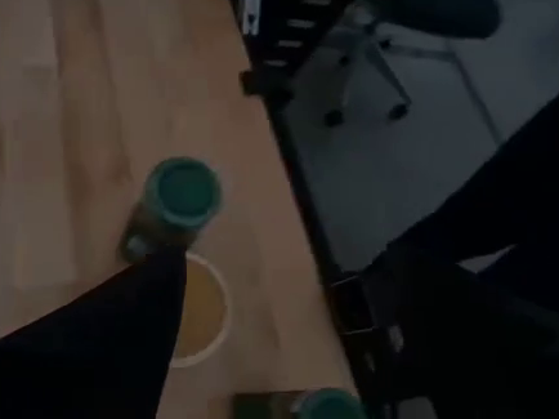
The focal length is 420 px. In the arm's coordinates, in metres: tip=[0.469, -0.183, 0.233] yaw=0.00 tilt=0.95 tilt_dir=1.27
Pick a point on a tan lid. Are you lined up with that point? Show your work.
Tan lid: at (200, 310)
Where the gripper would land if it went straight down: (143, 375)
Gap right in the picture ≈ 0.008 m
Gap up in the picture ≈ 0.019 m
Picture right, in the arm's axes = (cos(yaw), sin(yaw)) = (cos(0.00), sin(0.00)) = (1.000, 0.000)
Picture up, in the arm's axes = (-sin(yaw), cos(yaw)) = (0.000, 1.000)
Move = gap right · picture right + gap up · picture up = 0.008 · (1.000, 0.000) + 0.019 · (0.000, 1.000) = (0.008, 0.019) m
Goal = tip + move = (0.469, -0.183) + (0.008, 0.019) = (0.477, -0.164) m
Length of the move = √(0.008² + 0.019²) = 0.021 m
Lined up (within 0.02 m)? 0.021 ≥ 0.02, so no
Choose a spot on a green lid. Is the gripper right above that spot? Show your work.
Green lid: at (182, 194)
Where the gripper would land if it went straight down: (143, 375)
Gap right in the picture ≈ -0.007 m, ignoring height (the point only appears right of the landing spot because of the viewpoint)
Gap up in the picture ≈ 0.086 m
Picture right, in the arm's axes = (cos(yaw), sin(yaw)) = (cos(0.00), sin(0.00)) = (1.000, 0.000)
Picture up, in the arm's axes = (-sin(yaw), cos(yaw)) = (0.000, 1.000)
Move = gap right · picture right + gap up · picture up = -0.007 · (1.000, 0.000) + 0.086 · (0.000, 1.000) = (-0.007, 0.086) m
Goal = tip + move = (0.469, -0.183) + (-0.007, 0.086) = (0.462, -0.097) m
Length of the move = √((-0.007)² + 0.086²) = 0.086 m
Lined up (within 0.02 m)? 0.086 ≥ 0.02, so no
